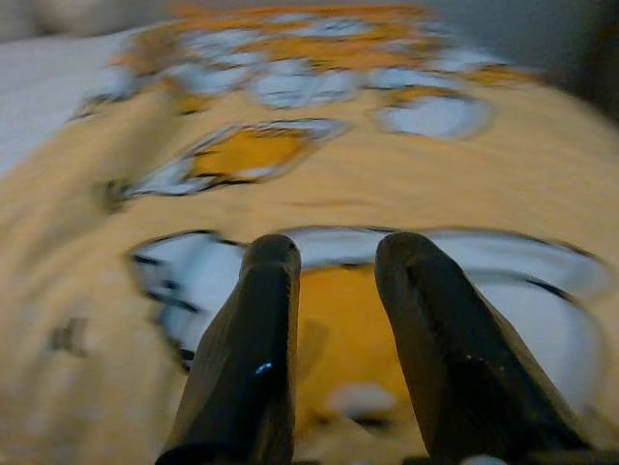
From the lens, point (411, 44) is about 79 centimeters away.
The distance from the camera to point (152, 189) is 37 centimeters.
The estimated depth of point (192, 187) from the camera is 37 centimeters.
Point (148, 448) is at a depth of 24 centimeters.
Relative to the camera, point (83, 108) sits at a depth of 49 centimeters.
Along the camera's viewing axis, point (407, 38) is 83 centimeters out.
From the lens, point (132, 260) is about 28 centimeters away.
